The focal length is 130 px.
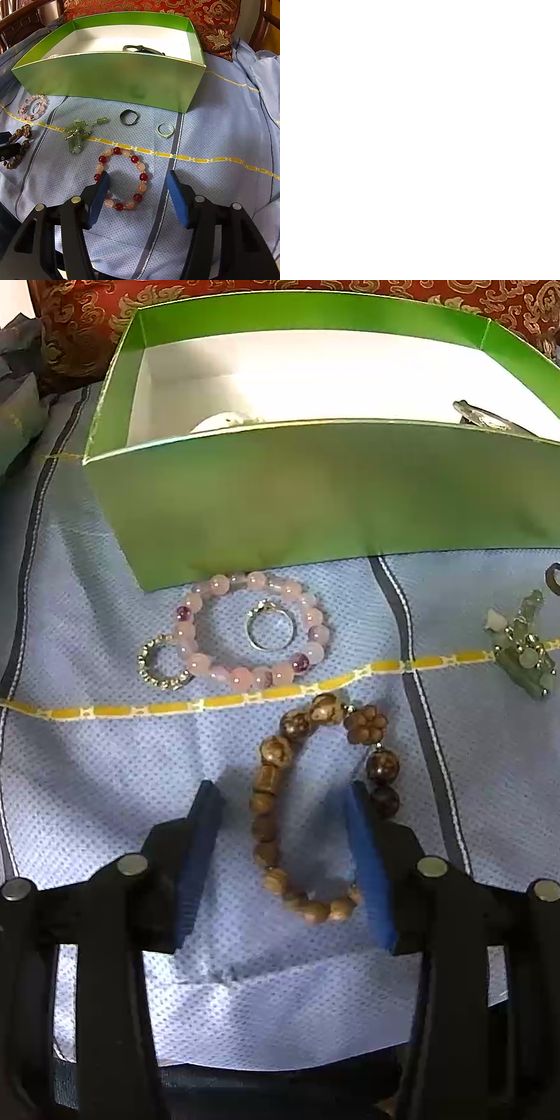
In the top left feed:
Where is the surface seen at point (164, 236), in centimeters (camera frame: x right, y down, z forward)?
(2.3, 8.9, 9.9)

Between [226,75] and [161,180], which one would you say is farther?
[226,75]

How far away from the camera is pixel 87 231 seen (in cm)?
10.0

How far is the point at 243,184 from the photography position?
4.48 inches

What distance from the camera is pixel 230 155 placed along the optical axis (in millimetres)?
130

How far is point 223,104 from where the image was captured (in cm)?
16.3

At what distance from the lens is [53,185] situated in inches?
4.68

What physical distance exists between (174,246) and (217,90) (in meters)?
0.217

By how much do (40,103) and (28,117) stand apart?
0.100 feet

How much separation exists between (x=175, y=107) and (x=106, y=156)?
9.7cm

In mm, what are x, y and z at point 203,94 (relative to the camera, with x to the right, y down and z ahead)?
(93, -67, 171)

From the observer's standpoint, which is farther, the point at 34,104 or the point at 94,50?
the point at 94,50

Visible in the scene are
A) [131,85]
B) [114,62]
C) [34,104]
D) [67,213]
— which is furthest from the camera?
[34,104]

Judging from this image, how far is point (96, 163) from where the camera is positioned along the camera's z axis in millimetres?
133

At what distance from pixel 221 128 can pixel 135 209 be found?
0.450ft

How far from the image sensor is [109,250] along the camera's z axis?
0.090 meters

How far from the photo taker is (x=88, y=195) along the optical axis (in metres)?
0.080

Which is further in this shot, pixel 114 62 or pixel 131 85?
pixel 131 85

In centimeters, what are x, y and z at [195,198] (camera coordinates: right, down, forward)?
(3.6, 3.8, 7.5)

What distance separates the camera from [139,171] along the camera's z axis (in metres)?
0.129

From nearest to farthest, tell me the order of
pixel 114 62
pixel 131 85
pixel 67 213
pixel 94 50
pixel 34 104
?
pixel 67 213 < pixel 114 62 < pixel 131 85 < pixel 34 104 < pixel 94 50

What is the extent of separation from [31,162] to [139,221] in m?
0.149

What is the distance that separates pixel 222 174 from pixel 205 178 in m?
0.021
